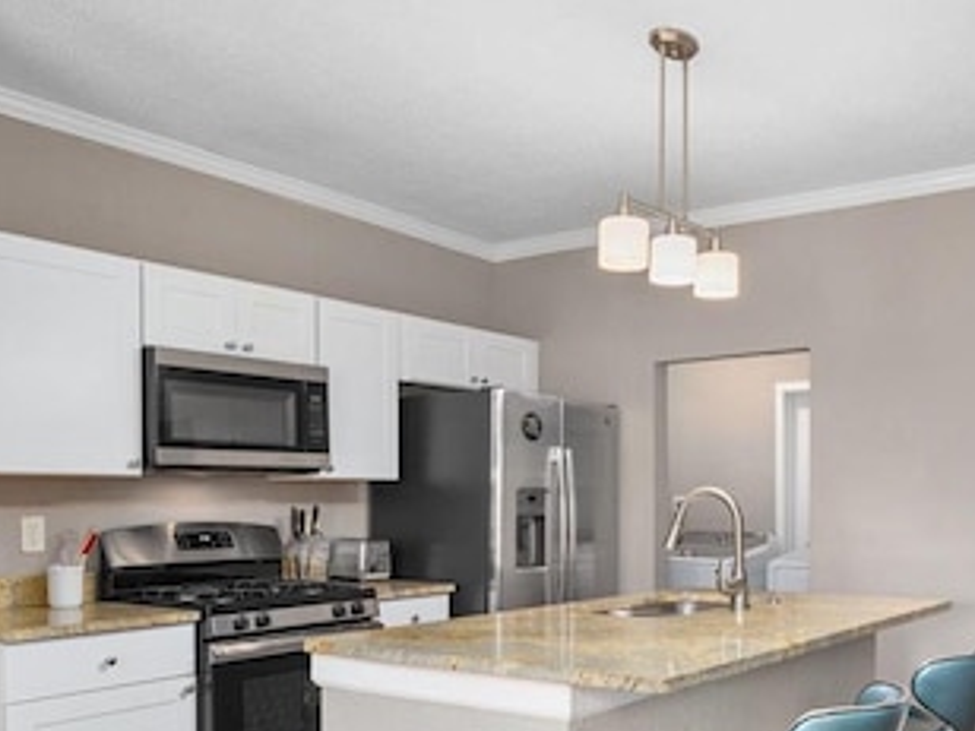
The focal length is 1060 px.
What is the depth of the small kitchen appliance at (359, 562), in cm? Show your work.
Endpoints: (327, 559), (391, 559)
Actual size ≈ 27.7 cm
Size in pixels = 391 - 327 = 64 px
Depth = focal length * actual size / size in pixels = 1060 * 27.7 / 64 = 458.8 cm
